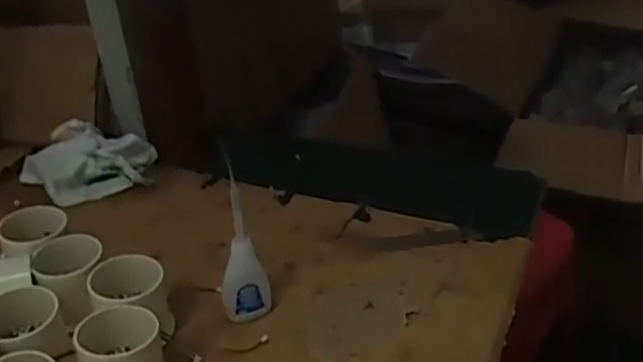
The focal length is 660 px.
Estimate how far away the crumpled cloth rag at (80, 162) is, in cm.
65.5
